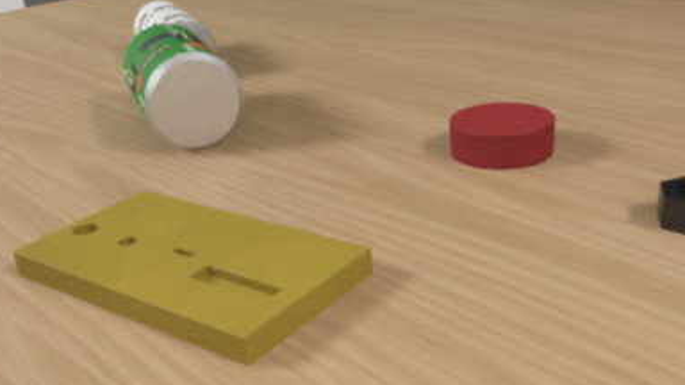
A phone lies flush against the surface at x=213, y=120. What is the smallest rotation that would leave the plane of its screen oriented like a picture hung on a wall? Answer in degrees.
0
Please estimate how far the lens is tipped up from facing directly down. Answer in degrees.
67
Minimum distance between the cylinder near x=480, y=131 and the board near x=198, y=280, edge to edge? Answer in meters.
0.134
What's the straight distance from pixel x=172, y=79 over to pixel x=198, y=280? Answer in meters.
0.210
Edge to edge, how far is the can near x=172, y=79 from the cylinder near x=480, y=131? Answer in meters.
0.140
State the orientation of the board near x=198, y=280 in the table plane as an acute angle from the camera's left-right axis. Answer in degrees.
36
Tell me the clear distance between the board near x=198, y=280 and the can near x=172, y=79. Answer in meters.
0.085
